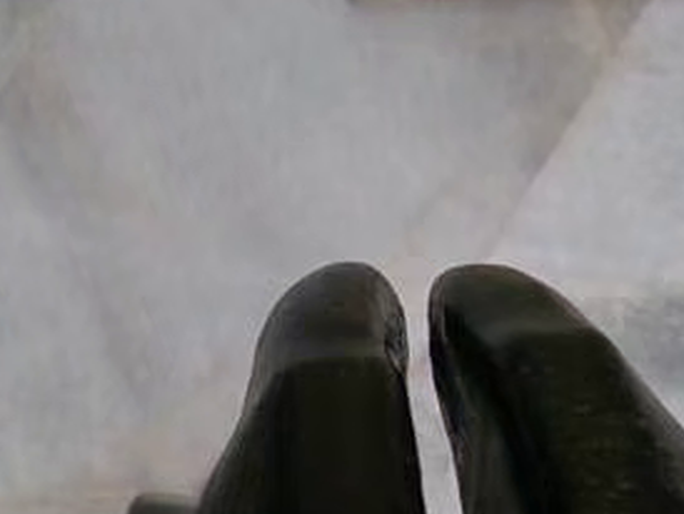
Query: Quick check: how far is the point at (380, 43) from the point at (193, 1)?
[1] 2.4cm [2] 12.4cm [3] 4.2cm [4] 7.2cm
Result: 2
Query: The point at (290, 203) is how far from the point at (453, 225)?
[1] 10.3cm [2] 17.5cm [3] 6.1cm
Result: 1
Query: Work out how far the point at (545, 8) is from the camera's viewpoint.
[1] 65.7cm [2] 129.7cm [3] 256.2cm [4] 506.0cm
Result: 1
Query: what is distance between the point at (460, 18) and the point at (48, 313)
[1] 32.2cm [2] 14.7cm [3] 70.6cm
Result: 1
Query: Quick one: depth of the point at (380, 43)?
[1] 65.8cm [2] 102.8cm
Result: 1
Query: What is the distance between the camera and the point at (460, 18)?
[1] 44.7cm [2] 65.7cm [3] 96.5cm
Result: 2
